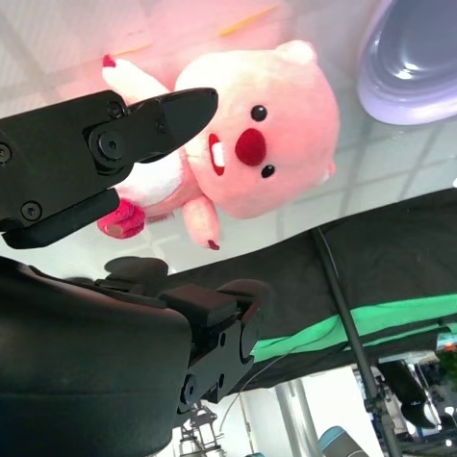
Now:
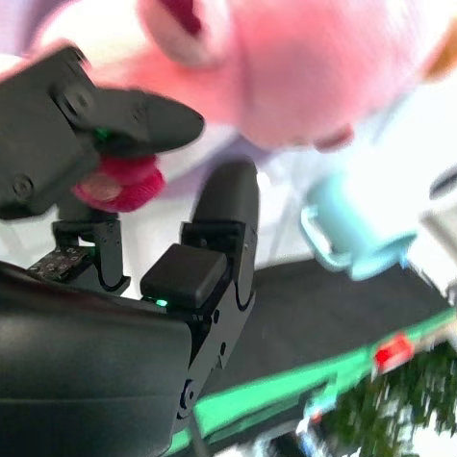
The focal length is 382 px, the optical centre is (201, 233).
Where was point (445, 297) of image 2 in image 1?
out of view
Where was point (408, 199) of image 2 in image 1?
out of view
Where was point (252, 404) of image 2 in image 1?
[397, 322]
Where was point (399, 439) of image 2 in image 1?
out of view
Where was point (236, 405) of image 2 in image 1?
[384, 319]
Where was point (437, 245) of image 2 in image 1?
out of view
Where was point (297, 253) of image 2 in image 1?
out of view
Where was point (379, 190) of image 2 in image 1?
out of view
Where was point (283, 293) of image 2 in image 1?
[442, 222]
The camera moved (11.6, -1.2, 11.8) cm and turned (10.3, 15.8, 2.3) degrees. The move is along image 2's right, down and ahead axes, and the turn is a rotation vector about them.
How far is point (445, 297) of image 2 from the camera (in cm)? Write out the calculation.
Same point in image 1: out of view, so can't triangulate
Estimated depth ~ 92.5 cm
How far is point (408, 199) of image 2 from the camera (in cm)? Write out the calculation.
Same point in image 1: out of view, so can't triangulate
Estimated depth ~ 53.2 cm
